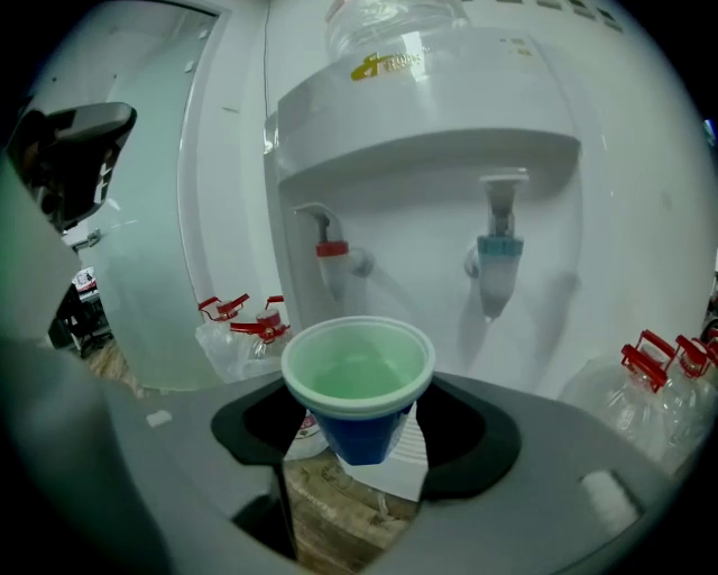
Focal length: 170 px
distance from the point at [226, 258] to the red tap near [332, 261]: 748 mm
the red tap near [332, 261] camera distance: 146 mm
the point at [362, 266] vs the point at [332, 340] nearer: The point at [332, 340]
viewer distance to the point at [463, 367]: 132 mm
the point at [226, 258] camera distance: 629 mm
